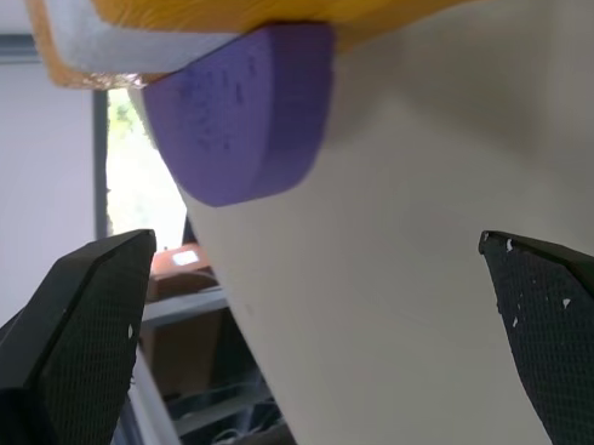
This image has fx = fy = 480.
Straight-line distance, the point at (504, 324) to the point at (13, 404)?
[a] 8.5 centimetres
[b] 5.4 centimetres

[a]

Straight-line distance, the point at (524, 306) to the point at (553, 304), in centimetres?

0.9 centimetres

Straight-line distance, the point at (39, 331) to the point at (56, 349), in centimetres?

0.4 centimetres

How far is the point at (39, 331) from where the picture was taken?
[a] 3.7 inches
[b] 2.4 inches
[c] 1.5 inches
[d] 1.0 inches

[b]

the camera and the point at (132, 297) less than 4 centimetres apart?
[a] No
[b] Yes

[a]

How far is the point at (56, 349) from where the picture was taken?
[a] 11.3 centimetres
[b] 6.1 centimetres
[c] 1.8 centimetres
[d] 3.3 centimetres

[b]

